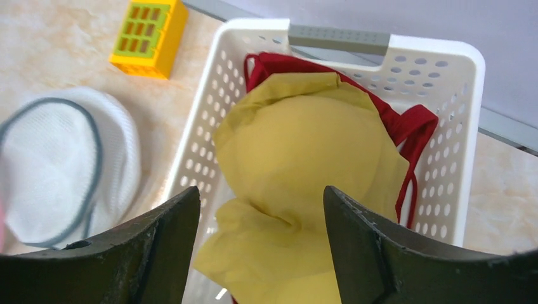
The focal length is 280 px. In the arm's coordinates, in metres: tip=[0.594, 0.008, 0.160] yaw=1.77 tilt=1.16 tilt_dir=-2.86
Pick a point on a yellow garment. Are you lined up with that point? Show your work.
Yellow garment: at (301, 137)
Where the gripper would land if lowered straight down: (275, 202)
Offset right in the picture: about 0.021 m
Offset up in the picture: about 0.048 m
Picture right, in the arm's axes = (cos(yaw), sin(yaw)) = (cos(1.77), sin(1.77)) = (-0.198, 0.980)
Picture up, in the arm's axes = (-sin(yaw), cos(yaw)) = (-0.980, -0.198)
Move = offset right * picture right + offset up * picture up = 0.021 * (-0.198, 0.980) + 0.048 * (-0.980, -0.198) = (-0.051, 0.011) m
Goal = tip + move = (0.594, 0.008) + (-0.051, 0.011) = (0.543, 0.019) m
Distance to move = sqrt((-0.051)^2 + 0.011^2) = 0.052 m
Lined up (within 0.02 m)? 0.052 >= 0.02, so no
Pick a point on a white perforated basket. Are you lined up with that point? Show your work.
White perforated basket: at (428, 74)
Where the gripper would land if lowered straight down: (275, 202)
Offset right in the picture: about 0.125 m
Offset up in the picture: about 0.102 m
Picture right, in the arm's axes = (cos(yaw), sin(yaw)) = (cos(1.77), sin(1.77)) = (-0.198, 0.980)
Picture up, in the arm's axes = (-sin(yaw), cos(yaw)) = (-0.980, -0.198)
Move = offset right * picture right + offset up * picture up = 0.125 * (-0.198, 0.980) + 0.102 * (-0.980, -0.198) = (-0.125, 0.102) m
Goal = tip + move = (0.594, 0.008) + (-0.125, 0.102) = (0.469, 0.110) m
Distance to move = sqrt((-0.125)^2 + 0.102^2) = 0.161 m
Lined up (within 0.02 m)? 0.161 >= 0.02, so no
